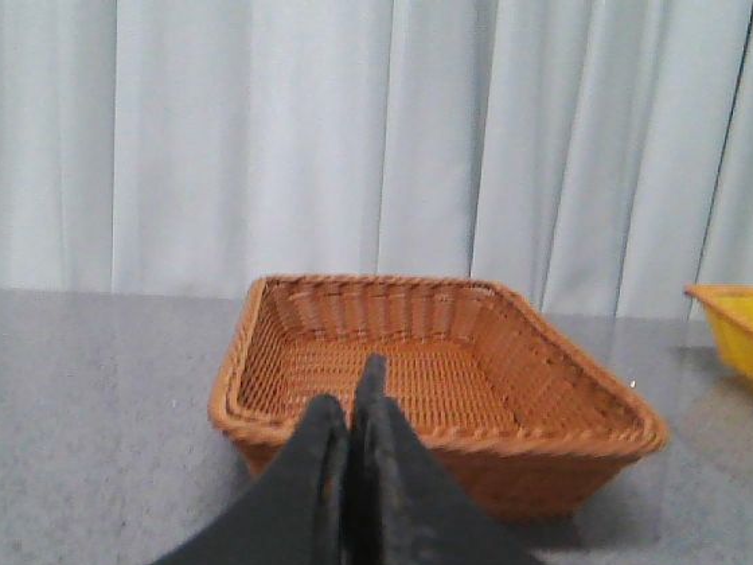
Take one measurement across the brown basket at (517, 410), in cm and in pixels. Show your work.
Actual size ≈ 25.4 cm
Opposite edges: (229, 350), (666, 432)
Size in pixels = √((666 − 229)² + (432 − 350)²) = 445 px
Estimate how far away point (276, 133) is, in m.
0.76
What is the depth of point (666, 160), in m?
0.79
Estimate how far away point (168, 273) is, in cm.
79.3
